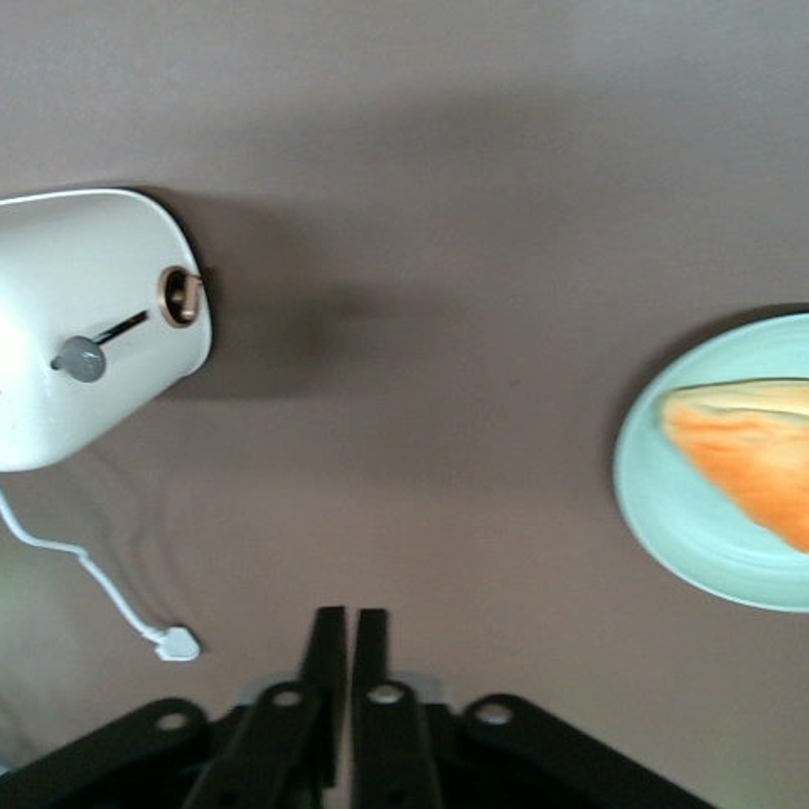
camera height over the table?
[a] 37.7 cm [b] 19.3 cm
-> a
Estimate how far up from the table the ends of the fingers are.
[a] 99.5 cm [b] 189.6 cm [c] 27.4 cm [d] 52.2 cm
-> c
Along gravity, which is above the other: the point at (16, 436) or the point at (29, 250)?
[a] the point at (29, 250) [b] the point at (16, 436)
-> b
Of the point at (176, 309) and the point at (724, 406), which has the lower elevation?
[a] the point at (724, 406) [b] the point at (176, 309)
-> a
